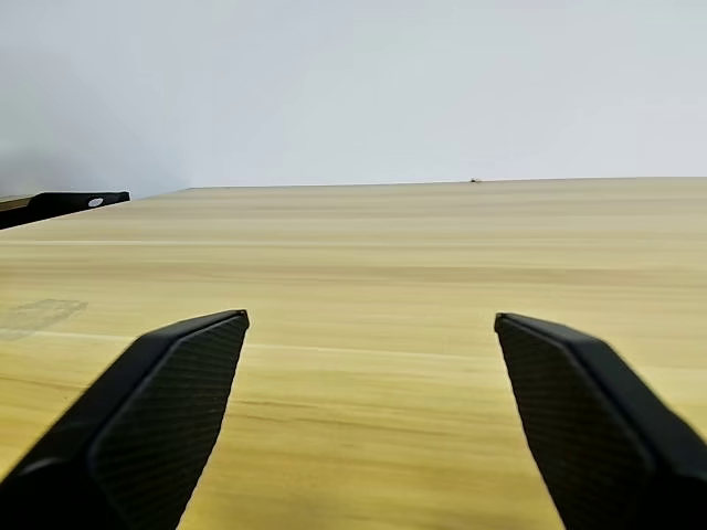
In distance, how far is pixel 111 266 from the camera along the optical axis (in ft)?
1.099

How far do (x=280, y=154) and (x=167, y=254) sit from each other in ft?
1.249

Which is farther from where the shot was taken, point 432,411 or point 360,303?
point 360,303

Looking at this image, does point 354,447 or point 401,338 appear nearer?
point 354,447

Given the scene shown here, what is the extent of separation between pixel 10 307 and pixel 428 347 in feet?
1.074

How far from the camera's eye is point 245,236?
1.307ft

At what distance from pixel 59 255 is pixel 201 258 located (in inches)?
7.09

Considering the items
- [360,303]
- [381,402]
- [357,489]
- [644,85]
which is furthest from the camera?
[644,85]

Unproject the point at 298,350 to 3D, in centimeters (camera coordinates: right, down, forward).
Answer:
(-3.5, 3.7, 19.3)

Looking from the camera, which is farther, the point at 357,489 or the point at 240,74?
the point at 240,74

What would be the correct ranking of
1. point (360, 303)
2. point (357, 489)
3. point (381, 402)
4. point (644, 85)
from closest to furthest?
1. point (357, 489)
2. point (381, 402)
3. point (360, 303)
4. point (644, 85)

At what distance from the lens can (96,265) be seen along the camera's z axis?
0.340 metres

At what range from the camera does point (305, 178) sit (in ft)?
2.200

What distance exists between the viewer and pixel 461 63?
21.29 inches

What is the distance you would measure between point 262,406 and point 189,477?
87 mm

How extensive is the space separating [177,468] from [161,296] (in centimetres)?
23.9

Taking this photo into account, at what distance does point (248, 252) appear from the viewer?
350 mm

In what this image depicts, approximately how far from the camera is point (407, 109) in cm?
58.2

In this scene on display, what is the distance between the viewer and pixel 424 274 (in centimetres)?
28.4

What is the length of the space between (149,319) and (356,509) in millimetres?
201

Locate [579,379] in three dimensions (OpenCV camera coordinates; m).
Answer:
(0.041, 0.017, 0.062)

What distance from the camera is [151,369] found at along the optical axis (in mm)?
61

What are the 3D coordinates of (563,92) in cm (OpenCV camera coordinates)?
(32.4, -30.8, 52.8)
